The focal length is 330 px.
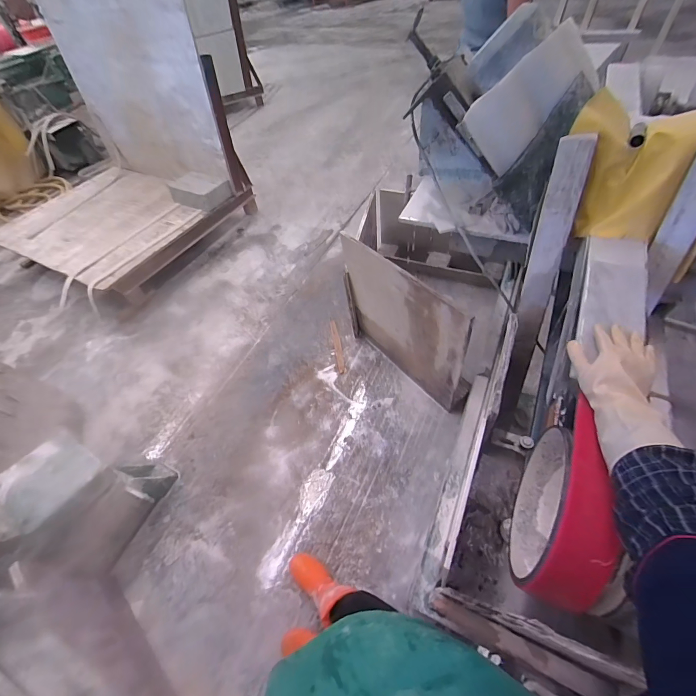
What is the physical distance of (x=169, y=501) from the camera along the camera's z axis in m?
1.253

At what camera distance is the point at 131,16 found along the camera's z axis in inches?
62.07

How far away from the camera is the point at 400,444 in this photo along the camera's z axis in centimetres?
128.9

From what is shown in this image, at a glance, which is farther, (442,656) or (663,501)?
(442,656)

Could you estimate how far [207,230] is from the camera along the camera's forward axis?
2.052 metres

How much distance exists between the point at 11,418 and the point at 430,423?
1.582 m

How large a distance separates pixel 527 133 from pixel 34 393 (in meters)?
1.886

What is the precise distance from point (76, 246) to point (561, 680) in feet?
8.346

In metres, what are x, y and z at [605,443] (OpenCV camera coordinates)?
(0.345, 0.127, 0.448)

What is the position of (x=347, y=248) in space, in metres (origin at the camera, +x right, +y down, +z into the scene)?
(-0.002, -0.341, 1.149)

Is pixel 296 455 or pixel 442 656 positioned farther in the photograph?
pixel 296 455

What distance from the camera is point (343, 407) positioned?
1.412 m

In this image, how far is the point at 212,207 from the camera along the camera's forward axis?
199.8 centimetres

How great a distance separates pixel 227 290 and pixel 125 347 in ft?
1.991

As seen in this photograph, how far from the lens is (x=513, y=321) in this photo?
32.68 inches

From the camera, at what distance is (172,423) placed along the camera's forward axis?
1.439m

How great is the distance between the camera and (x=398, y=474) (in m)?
1.231

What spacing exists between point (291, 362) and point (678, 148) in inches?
52.87

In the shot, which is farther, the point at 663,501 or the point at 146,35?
the point at 146,35

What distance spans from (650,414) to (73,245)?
2468 millimetres

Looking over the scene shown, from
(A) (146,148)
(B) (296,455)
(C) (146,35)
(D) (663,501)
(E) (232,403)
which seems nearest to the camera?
(D) (663,501)

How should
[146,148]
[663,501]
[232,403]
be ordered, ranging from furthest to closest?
[146,148] > [232,403] > [663,501]

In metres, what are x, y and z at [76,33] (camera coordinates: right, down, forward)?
(-1.430, -1.656, 1.766)
